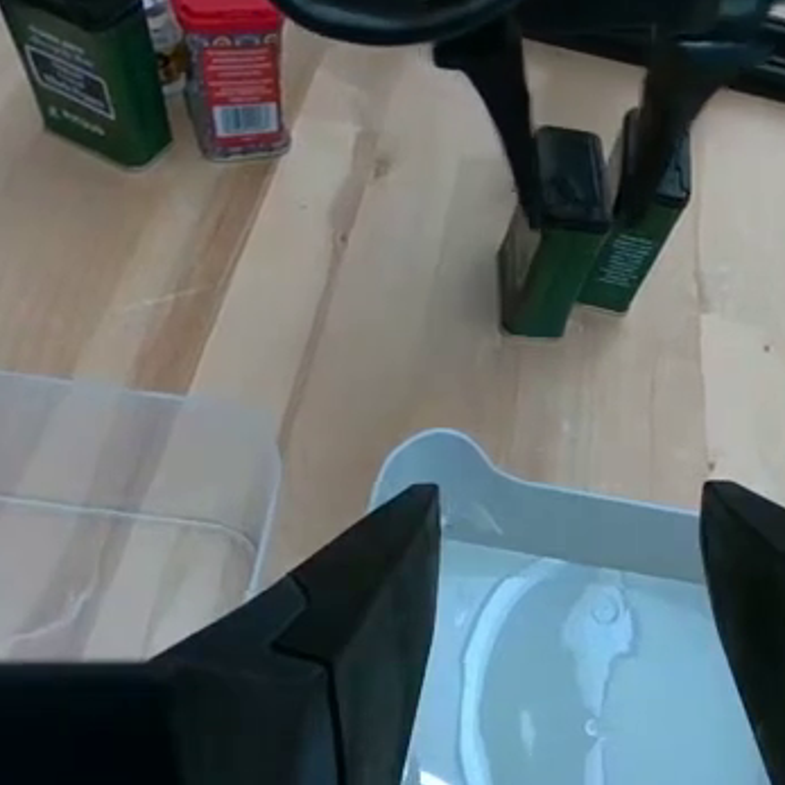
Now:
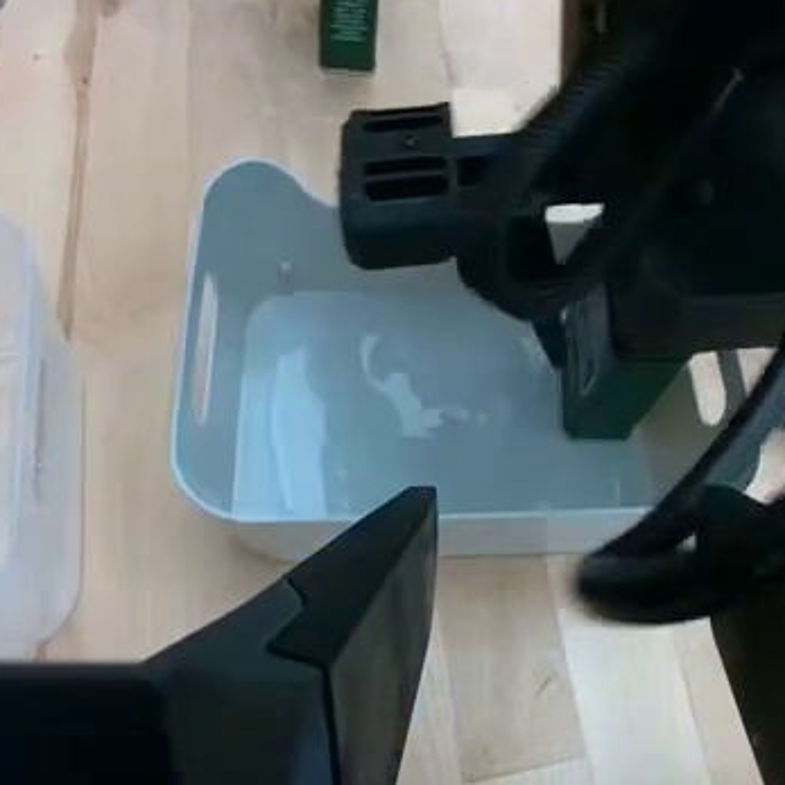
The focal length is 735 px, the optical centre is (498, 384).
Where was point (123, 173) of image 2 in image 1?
[358, 343]
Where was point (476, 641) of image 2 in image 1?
out of view
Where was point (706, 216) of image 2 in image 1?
moved
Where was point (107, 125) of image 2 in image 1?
[354, 289]
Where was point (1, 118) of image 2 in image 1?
[257, 263]
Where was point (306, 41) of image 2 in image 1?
hidden
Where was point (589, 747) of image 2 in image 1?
out of view
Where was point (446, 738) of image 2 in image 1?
out of view
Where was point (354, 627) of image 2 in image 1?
on the gripper
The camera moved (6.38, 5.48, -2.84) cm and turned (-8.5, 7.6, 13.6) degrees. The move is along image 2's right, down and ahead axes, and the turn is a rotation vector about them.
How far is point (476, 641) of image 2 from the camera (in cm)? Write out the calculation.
Match in image 1: out of view, so can't triangulate
Depth by eye ~ 28.6 cm
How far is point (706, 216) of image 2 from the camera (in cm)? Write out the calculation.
Match in image 1: it moved, so can't triangulate
Depth by eye ~ 15.4 cm
